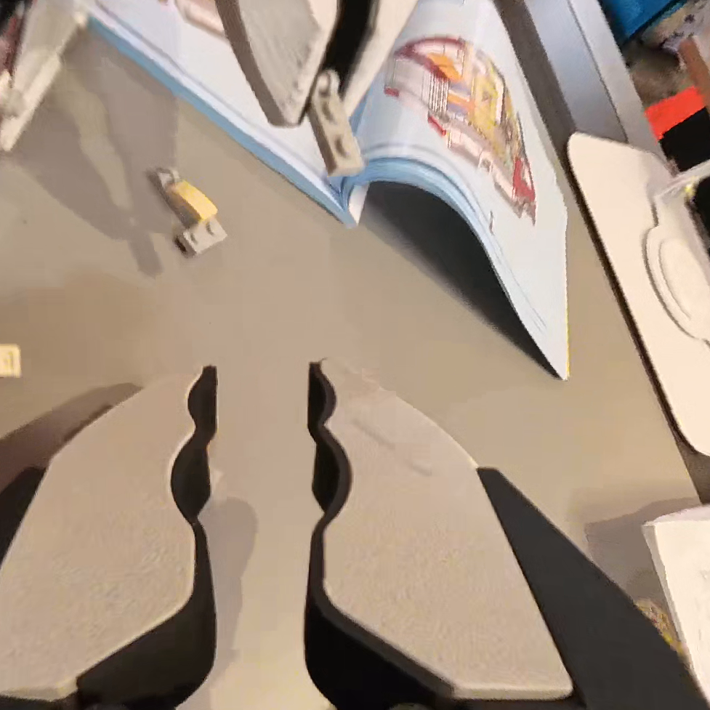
**What is the depth value of the small tan-and-grey brick assembly at (194, 211) (centimetres)? Roughly is fine. Answer in JSON.**
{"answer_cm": 19}

**Would you say the grey plate at (336, 131) is behind the booklet at (514, 161), depth-wise, from the camera's view? Answer in JSON.**
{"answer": false}

**Tell me which of point (695, 674) and point (553, 671) sits nearer to the lens. Answer in JSON.**
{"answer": "point (553, 671)"}

**what is distance of point (17, 24) to the camera
In centimetres, please. Roughly is fine. Answer in JSON.**
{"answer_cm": 12}

**How far are the grey plate at (336, 131) and point (553, 671) from each other (centimetres)? Roughly is fine. Answer in JSON.**
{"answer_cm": 11}

**Between the small tan-and-grey brick assembly at (194, 211) and point (360, 403), what's the distance (centimetres)? Roughly is fine. Answer in JSON.**
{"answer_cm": 11}

